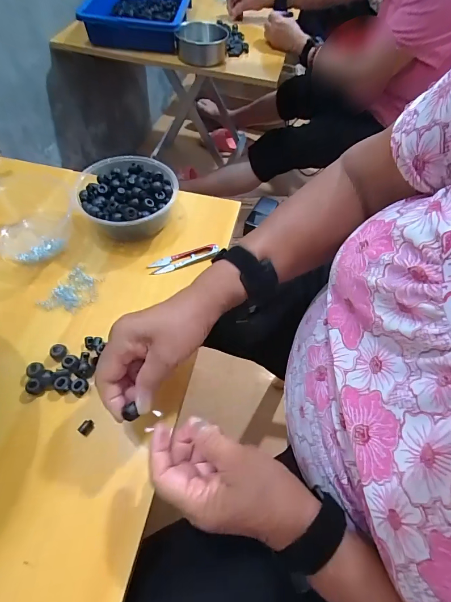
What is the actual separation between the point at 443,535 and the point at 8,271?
0.513m

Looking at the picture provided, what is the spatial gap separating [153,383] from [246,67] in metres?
0.859

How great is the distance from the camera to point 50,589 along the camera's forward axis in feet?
0.929

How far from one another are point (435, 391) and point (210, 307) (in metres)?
0.182

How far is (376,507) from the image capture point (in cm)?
20.3

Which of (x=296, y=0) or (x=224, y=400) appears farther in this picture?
(x=296, y=0)

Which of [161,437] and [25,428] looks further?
[25,428]

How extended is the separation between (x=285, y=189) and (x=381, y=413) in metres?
1.278

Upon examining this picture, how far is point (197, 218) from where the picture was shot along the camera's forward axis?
1.732 ft

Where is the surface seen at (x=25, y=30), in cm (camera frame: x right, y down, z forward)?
(-46.4, -63.4, 77.6)

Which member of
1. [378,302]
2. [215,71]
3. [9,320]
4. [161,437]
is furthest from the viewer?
[215,71]

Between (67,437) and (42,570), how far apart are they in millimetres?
107

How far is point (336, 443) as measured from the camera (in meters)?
0.273

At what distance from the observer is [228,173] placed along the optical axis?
3.531ft

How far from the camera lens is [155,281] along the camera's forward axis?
0.458 m

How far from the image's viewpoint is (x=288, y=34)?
88.2 cm

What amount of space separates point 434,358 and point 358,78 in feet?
3.336

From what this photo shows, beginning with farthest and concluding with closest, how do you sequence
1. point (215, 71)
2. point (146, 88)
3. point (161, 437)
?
point (146, 88) > point (215, 71) > point (161, 437)

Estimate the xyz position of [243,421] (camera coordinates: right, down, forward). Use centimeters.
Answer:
(4.8, 31.2, 85.1)

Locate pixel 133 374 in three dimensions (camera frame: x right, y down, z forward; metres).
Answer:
(-0.090, 0.072, 0.327)

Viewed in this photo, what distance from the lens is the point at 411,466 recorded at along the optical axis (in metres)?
0.188

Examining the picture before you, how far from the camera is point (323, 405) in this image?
0.294m

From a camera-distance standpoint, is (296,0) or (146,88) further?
(146,88)
